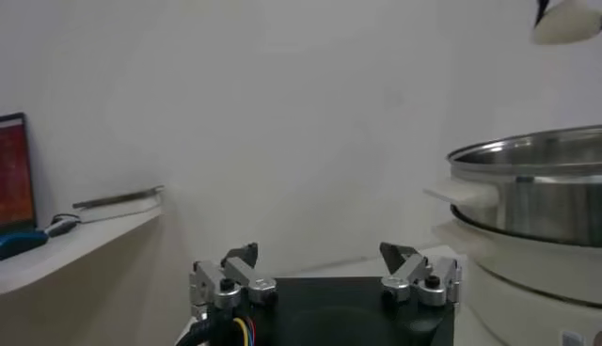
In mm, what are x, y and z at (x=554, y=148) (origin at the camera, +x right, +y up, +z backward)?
(379, 45, -459)

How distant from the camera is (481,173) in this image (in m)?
0.320

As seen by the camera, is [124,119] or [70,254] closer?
[70,254]

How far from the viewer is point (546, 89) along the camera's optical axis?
61.3cm

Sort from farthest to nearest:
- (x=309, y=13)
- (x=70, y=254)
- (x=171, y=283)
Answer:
(x=171, y=283), (x=309, y=13), (x=70, y=254)

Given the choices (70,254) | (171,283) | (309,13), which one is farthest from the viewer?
(171,283)

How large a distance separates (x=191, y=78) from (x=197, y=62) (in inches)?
1.35

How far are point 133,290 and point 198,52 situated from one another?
0.543 m

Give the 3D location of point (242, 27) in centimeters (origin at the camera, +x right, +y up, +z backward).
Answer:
(-11.9, 30.3, -62.3)

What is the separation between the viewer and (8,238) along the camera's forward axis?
43.0 cm

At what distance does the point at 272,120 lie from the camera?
25.24 inches

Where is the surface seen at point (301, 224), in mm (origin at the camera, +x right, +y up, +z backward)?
(1, -99, -667)

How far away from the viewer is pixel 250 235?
2.208 ft

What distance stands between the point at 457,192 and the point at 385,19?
0.431m

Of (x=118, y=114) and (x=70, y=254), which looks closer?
(x=70, y=254)

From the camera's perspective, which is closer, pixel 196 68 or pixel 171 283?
pixel 196 68

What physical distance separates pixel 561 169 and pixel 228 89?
0.557 meters

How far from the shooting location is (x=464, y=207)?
36.5cm

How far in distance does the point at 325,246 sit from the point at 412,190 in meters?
0.219

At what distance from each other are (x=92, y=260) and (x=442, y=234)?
72.2 cm

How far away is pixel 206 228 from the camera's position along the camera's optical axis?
2.211 ft

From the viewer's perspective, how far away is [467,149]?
1.513 feet

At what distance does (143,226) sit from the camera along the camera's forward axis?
0.676 m
